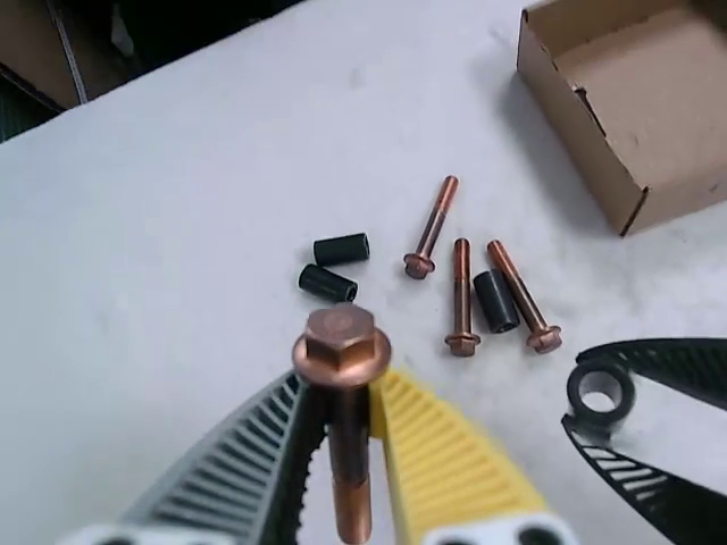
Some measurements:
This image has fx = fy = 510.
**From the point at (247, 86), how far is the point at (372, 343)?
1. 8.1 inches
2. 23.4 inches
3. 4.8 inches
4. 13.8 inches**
4. 13.8 inches

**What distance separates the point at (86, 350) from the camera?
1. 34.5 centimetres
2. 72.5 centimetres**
1. 34.5 centimetres

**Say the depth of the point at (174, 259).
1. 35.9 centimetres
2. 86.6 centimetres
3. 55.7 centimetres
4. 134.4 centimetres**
1. 35.9 centimetres

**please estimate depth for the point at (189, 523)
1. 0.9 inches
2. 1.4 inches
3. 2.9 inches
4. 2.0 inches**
3. 2.9 inches

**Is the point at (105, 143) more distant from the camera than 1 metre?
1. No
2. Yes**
1. No

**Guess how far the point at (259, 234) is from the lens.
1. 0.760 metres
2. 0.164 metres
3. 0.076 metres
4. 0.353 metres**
4. 0.353 metres

